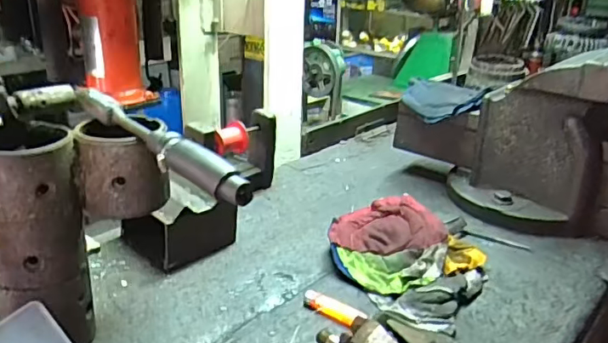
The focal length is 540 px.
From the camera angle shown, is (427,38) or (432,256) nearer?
(432,256)

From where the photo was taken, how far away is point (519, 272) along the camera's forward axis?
752mm

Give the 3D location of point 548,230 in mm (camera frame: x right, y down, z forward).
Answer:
(381, 92, 851)

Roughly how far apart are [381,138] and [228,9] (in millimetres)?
488

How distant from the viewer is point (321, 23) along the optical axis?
2244 millimetres

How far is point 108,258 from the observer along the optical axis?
2.388 ft

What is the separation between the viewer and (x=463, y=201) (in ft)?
3.034

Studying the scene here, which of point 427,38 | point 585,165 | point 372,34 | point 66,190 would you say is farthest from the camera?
point 372,34

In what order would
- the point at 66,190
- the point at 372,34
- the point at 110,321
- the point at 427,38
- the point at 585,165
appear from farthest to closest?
the point at 372,34
the point at 427,38
the point at 585,165
the point at 110,321
the point at 66,190

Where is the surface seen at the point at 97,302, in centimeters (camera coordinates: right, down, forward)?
(-24.7, 15.7, 64.0)

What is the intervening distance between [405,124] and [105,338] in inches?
25.54

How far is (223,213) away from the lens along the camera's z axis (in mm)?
762

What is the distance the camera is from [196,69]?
4.499 feet

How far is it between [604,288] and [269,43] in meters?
0.747

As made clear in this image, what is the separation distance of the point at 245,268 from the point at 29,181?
1.087ft

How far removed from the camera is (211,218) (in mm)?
742

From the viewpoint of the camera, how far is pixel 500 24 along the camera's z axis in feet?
4.477

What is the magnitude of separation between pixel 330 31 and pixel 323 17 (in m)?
0.067

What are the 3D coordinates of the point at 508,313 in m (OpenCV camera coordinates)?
(0.253, 0.176, 0.675)

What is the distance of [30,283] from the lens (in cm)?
50.3

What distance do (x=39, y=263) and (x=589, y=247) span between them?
738 millimetres

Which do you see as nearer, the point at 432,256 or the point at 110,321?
the point at 110,321

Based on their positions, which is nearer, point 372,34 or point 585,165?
point 585,165
